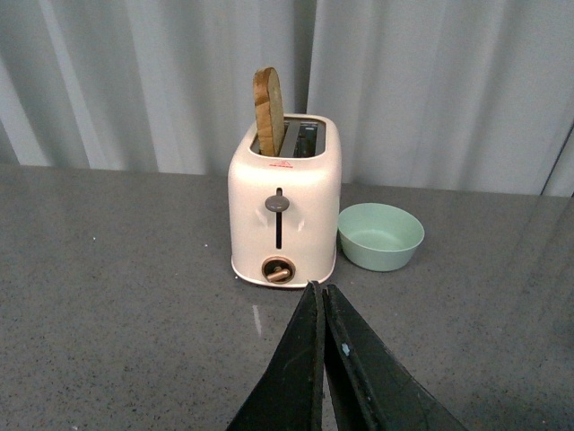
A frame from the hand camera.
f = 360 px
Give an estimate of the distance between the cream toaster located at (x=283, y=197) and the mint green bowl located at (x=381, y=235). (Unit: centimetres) ~25.5 centimetres
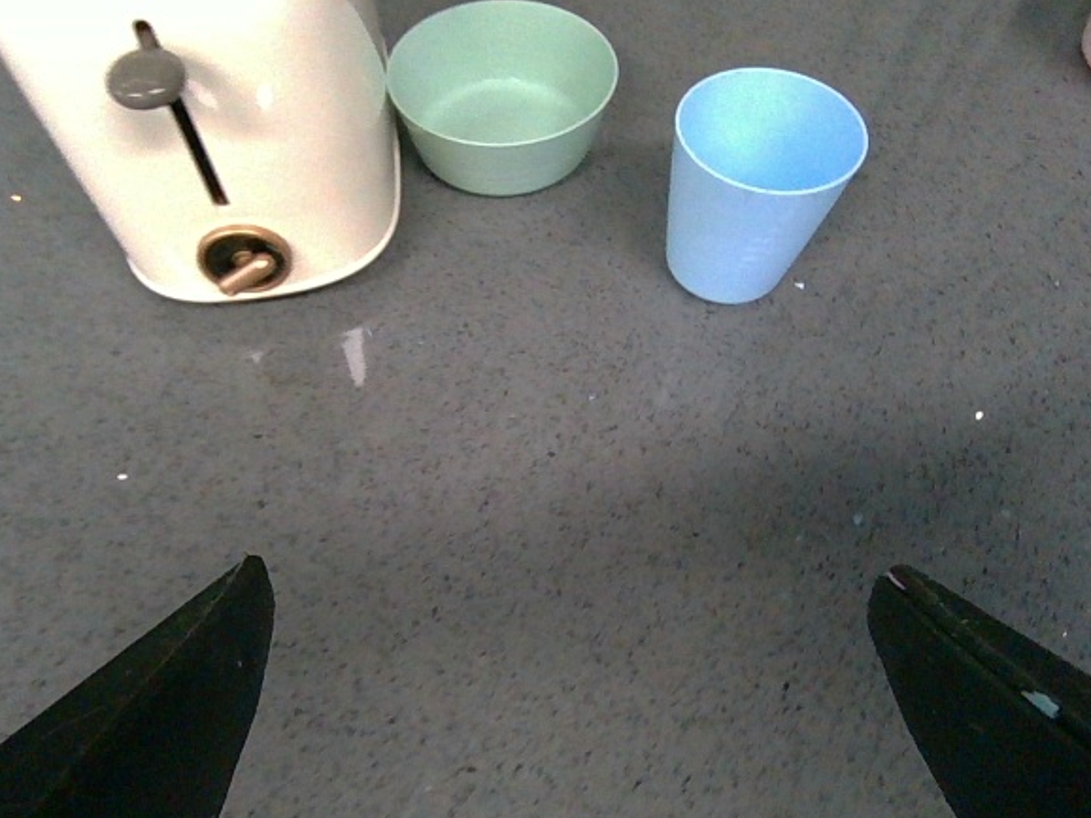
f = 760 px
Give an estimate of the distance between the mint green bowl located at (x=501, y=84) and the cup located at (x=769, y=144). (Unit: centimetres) ~17.3 centimetres
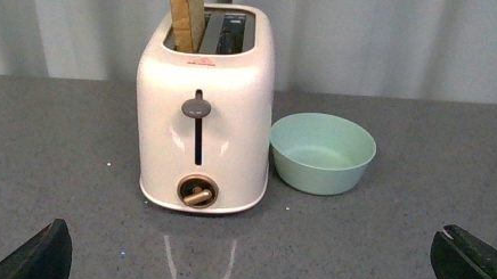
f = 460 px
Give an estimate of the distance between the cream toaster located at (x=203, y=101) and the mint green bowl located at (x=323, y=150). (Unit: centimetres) ~25.5 centimetres
